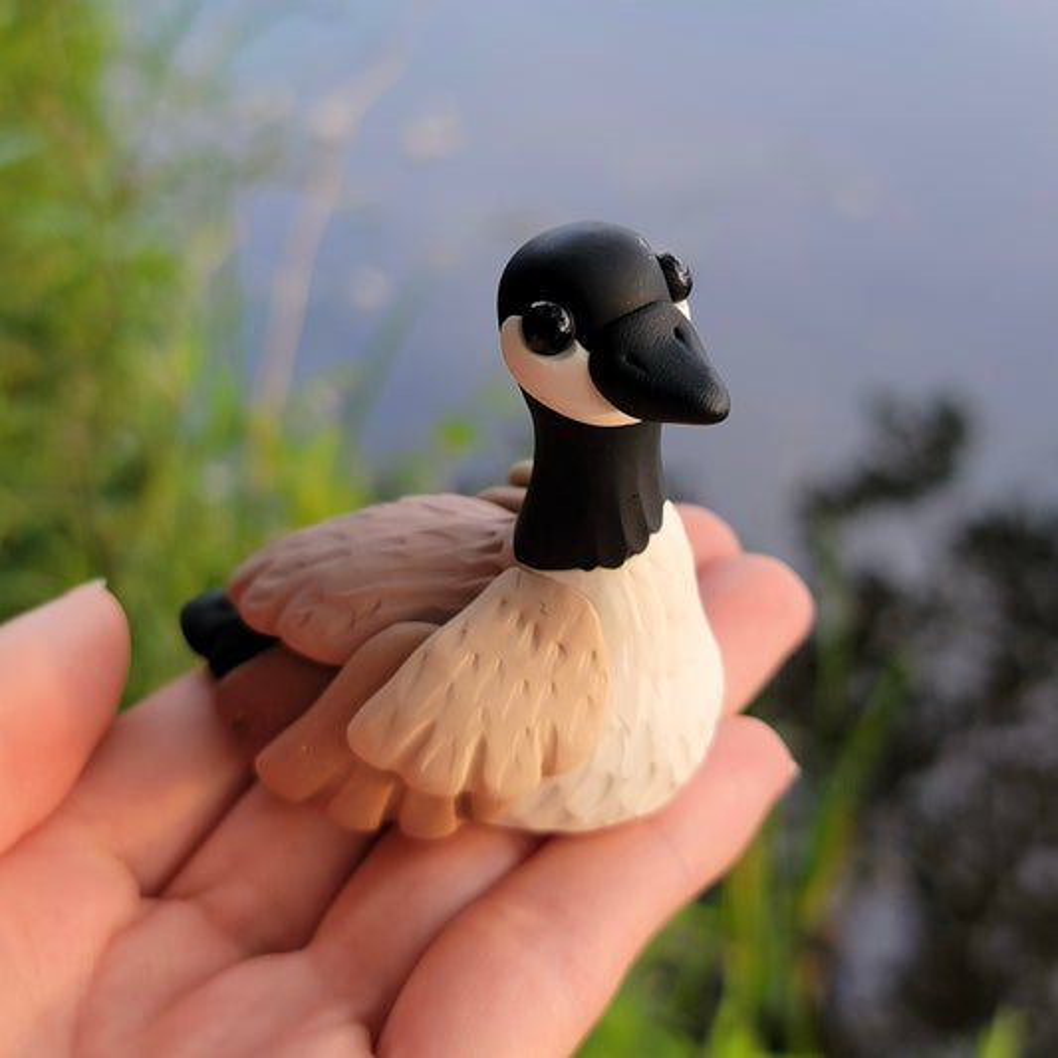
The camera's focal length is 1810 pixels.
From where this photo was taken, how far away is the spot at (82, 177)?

Approx. 290 mm.

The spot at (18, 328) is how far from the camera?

Approx. 303 mm.

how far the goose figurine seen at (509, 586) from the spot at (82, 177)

Approx. 125 mm.

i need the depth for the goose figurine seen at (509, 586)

Approx. 206 mm.

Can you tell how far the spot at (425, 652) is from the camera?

Approx. 200 mm.

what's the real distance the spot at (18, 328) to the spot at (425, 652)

Approx. 135 mm.

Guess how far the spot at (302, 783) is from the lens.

Approx. 210 mm.

